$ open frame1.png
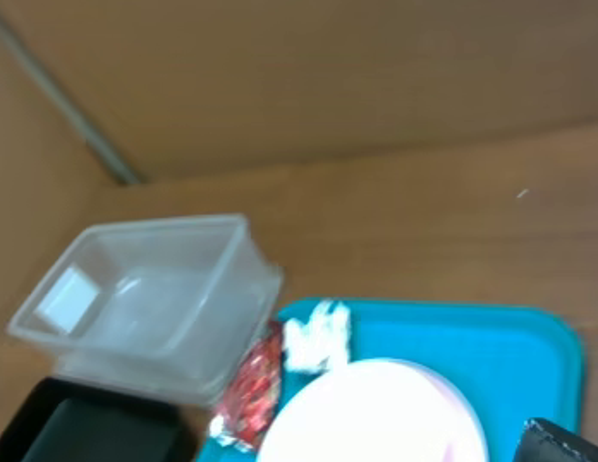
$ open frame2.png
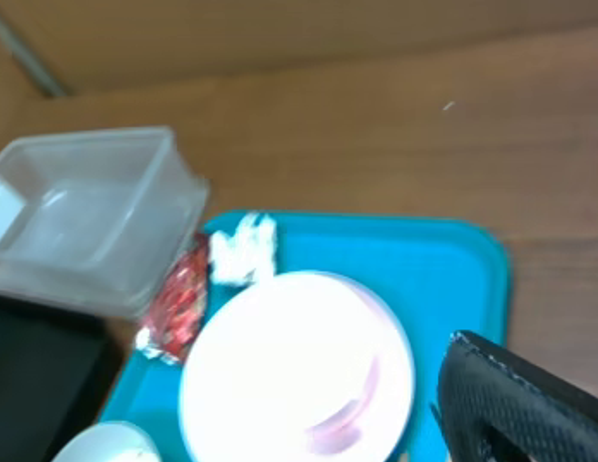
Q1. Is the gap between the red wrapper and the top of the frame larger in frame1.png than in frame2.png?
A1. yes

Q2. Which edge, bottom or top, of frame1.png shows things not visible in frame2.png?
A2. top

